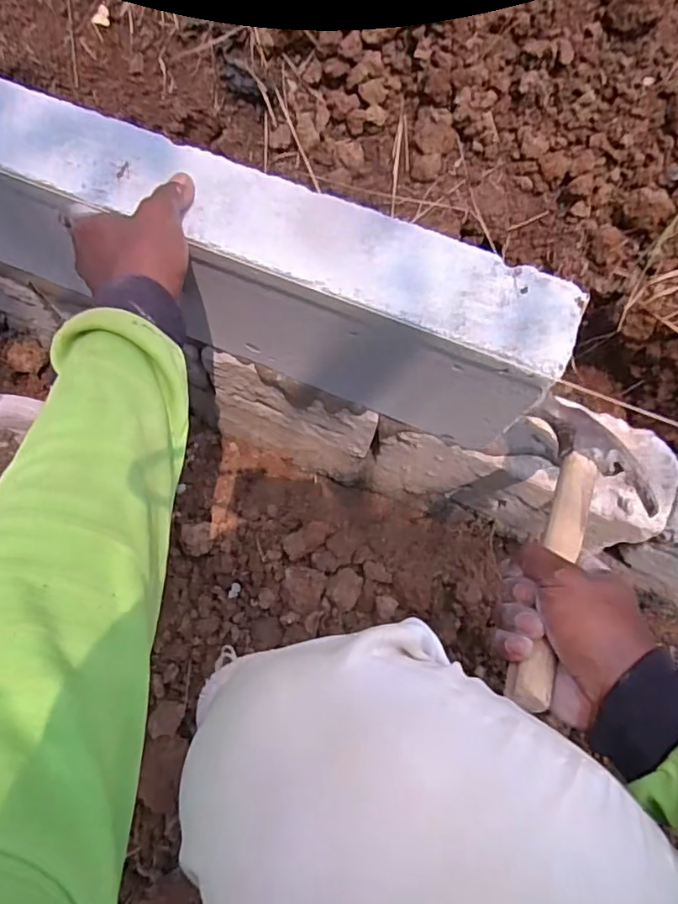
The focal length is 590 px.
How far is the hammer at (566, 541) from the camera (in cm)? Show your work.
Edge pixels: (574, 407), (544, 713)
Real size parallel to the image plane ≈ 21.4 cm
Size in the image = √((574 - 544)² + (713 - 407)²) = 307 px
Depth = focal length · real size / size in the image = 590 · 21.4 / 307 = 41.1 cm
